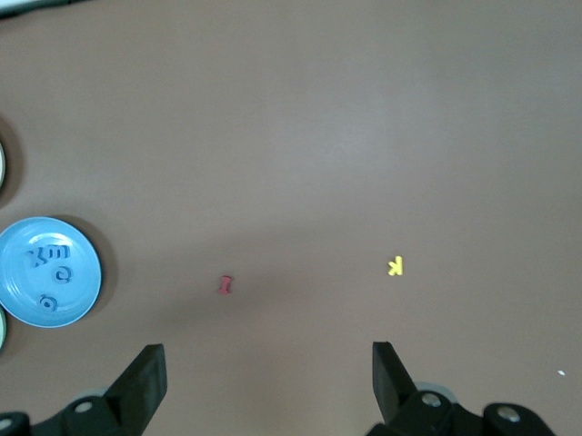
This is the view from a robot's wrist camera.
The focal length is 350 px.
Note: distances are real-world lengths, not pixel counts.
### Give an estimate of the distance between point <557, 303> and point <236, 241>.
About 564mm, straight-line.

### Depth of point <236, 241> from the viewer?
Roughly 608mm.

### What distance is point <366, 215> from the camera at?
Maybe 596mm.

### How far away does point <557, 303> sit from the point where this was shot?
I'd say 601mm.

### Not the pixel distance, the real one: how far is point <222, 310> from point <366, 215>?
About 302mm.

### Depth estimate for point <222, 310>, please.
That's 623mm.

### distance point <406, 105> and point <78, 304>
657mm or so.

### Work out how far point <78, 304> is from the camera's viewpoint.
It's about 616mm away.

